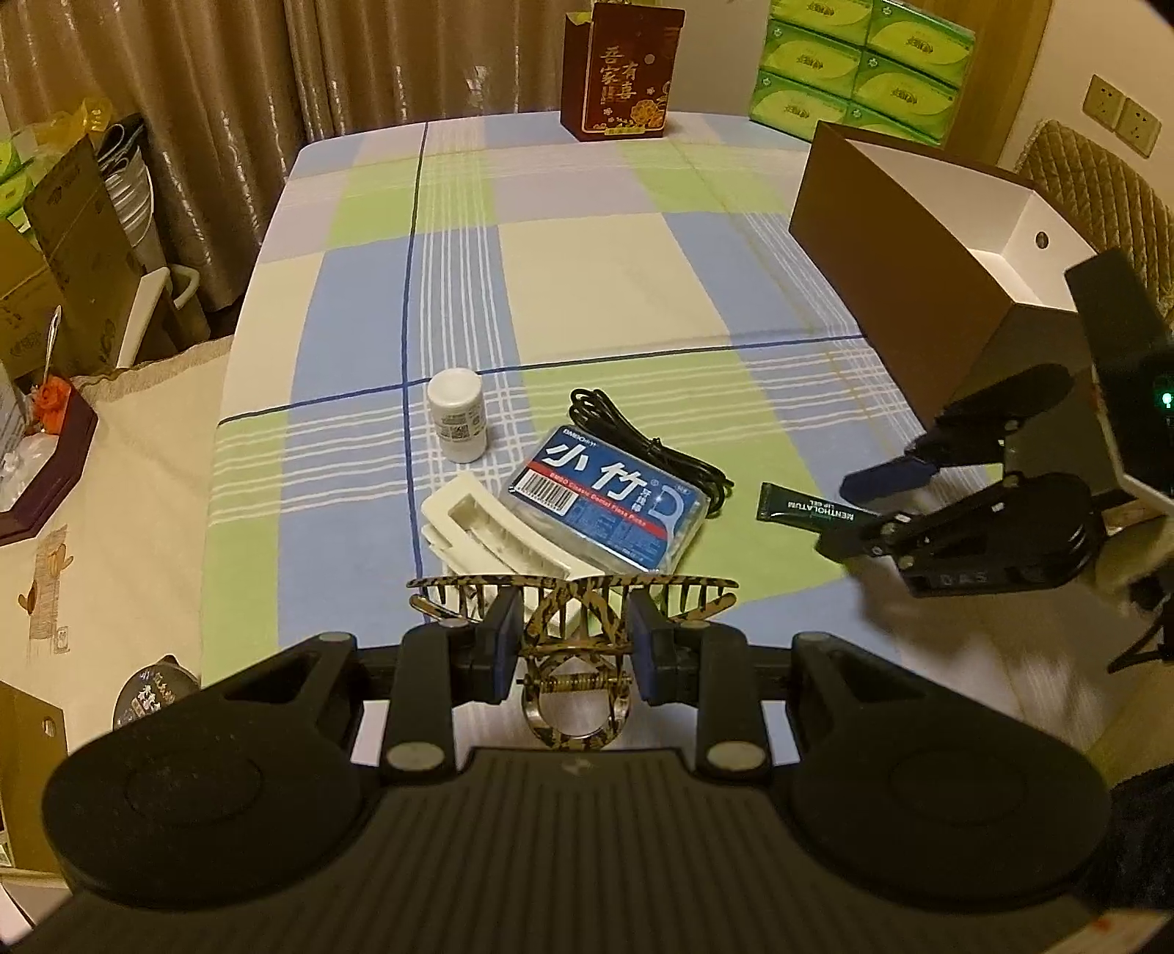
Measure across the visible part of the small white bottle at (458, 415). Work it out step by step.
Real span ≈ 2.7 cm
Edge pixels: (431, 419), (485, 412)
Apparent span = sqrt((485 - 431)^2 + (419 - 412)^2) = 54 px
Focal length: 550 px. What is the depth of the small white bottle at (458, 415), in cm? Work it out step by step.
Depth = focal length * real span / apparent span = 550 * 2.7 / 54 = 27.5 cm
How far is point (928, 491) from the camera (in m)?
0.29
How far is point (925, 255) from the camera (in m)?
0.28
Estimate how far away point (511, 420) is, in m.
0.30
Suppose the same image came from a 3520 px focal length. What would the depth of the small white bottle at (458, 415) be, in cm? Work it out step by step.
Depth = focal length * real span / apparent span = 3520 * 2.7 / 54 = 176.0 cm
